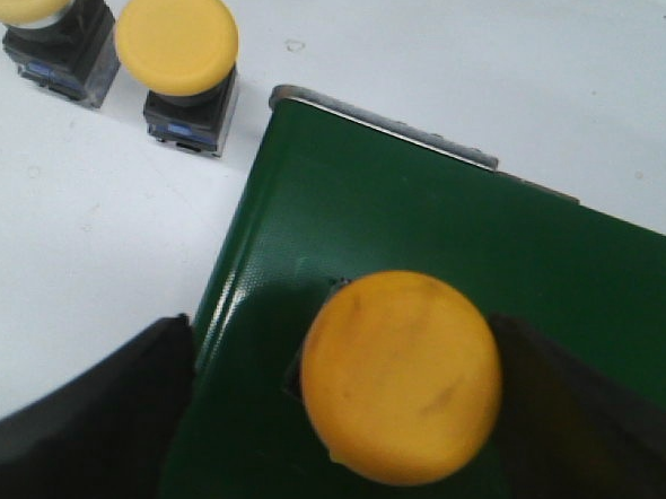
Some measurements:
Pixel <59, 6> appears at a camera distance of 17.5 cm.
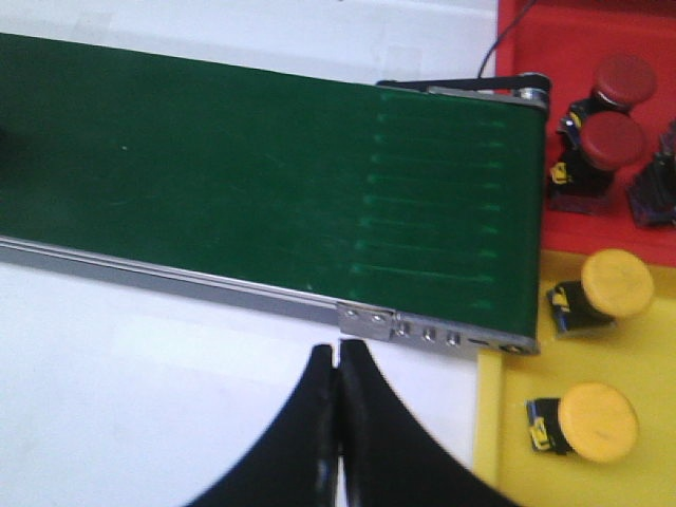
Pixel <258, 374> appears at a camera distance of 35.4 cm.
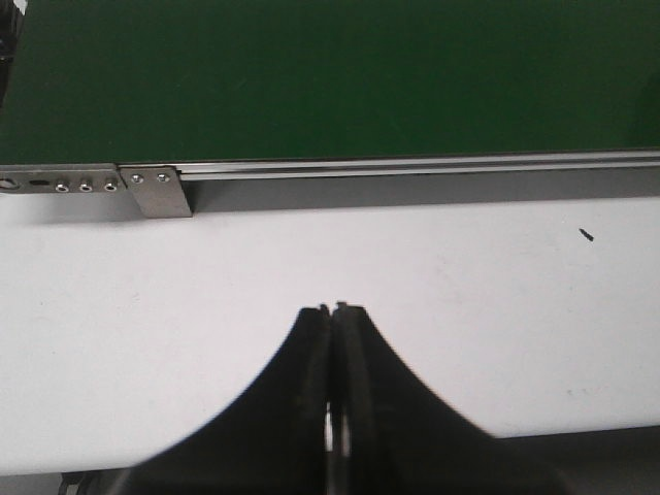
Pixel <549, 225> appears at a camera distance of 39.4 cm.
